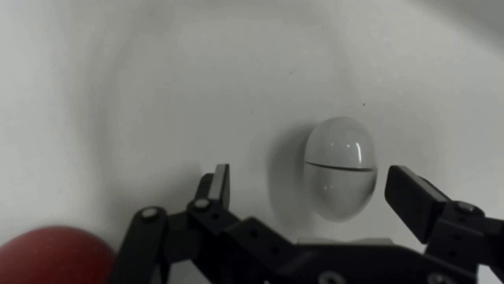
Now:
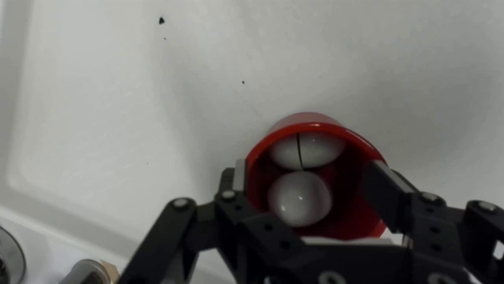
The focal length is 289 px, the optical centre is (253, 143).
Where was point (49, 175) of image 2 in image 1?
out of view
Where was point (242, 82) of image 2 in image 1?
out of view
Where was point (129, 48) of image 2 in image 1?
out of view
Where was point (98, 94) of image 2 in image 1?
out of view
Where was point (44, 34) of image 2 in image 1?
out of view
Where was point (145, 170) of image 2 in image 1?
out of view
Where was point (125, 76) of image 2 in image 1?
out of view
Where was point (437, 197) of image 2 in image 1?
on the gripper
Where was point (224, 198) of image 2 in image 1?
on the gripper
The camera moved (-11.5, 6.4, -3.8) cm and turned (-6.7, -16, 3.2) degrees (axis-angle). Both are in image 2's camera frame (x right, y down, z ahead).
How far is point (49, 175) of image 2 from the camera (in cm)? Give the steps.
In image 1: out of view, so can't triangulate
Estimated depth ~ 30.9 cm
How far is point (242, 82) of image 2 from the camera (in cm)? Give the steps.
In image 1: out of view, so can't triangulate
Estimated depth ~ 24.9 cm
